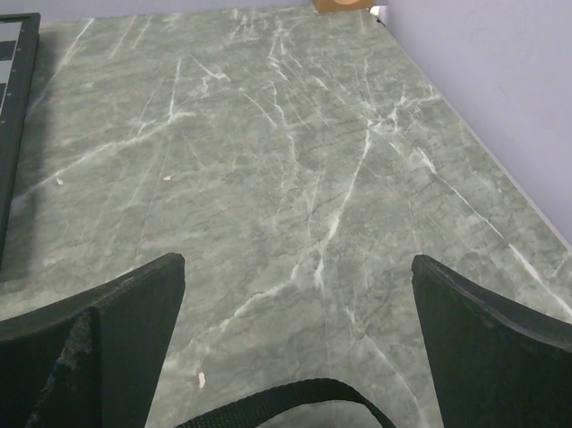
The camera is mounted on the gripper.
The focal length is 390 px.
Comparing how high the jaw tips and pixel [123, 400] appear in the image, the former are higher.
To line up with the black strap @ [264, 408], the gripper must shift left.
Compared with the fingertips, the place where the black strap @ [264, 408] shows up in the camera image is lower.
